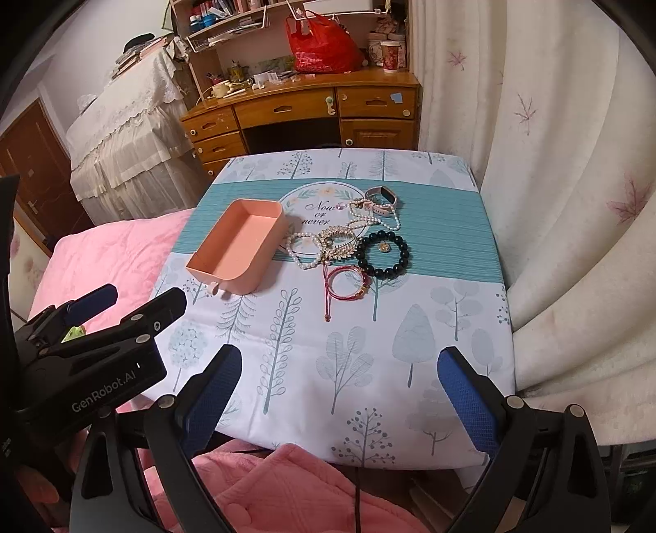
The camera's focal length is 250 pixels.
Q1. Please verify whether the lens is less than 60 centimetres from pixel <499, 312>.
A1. Yes

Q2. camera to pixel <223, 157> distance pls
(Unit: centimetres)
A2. 122.8 centimetres

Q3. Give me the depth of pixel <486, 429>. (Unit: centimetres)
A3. 6.8 centimetres

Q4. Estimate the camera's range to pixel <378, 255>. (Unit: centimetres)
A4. 42.7 centimetres

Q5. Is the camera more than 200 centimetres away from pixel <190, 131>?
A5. No

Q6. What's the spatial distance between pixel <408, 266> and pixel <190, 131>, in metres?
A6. 1.421 metres

